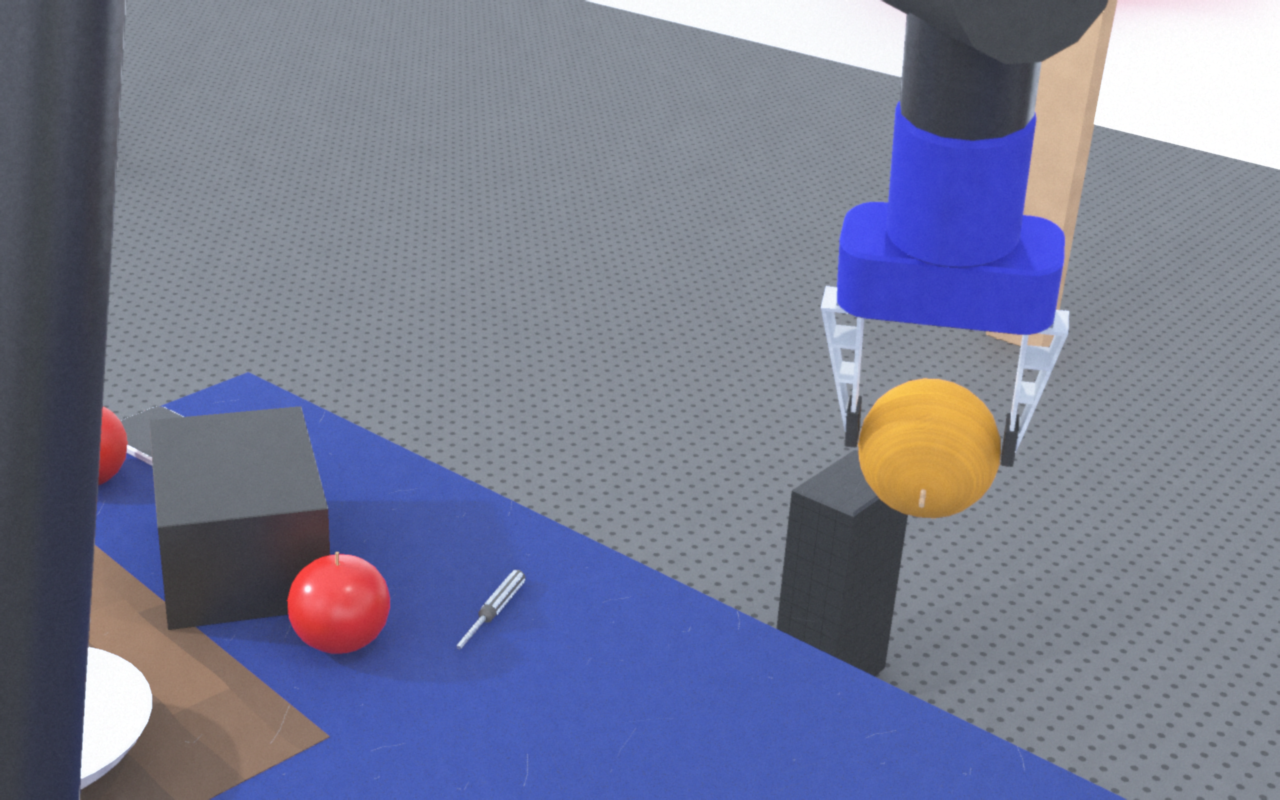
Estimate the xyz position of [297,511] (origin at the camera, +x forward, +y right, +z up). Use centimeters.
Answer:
(116.1, -25.2, -8.2)

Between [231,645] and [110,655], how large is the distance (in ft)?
0.337

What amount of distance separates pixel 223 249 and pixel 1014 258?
3384 mm

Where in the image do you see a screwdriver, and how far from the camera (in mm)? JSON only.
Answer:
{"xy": [496, 602], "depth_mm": 1209}

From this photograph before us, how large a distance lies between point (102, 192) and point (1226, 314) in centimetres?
361.5

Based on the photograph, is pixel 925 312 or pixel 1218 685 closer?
pixel 925 312

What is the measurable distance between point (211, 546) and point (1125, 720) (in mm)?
1648

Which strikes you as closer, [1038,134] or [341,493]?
[341,493]

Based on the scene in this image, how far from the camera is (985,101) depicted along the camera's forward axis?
62.6 cm

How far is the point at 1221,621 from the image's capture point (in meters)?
2.622

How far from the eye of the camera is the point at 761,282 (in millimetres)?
3831

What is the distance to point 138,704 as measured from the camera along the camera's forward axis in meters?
1.051

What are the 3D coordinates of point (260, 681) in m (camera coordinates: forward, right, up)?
(1.125, -0.271, -0.201)

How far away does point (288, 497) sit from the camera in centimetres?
117.8

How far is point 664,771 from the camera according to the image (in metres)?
1.063

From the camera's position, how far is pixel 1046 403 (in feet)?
10.890

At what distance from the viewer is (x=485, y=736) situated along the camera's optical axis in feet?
3.562

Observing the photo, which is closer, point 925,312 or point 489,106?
point 925,312
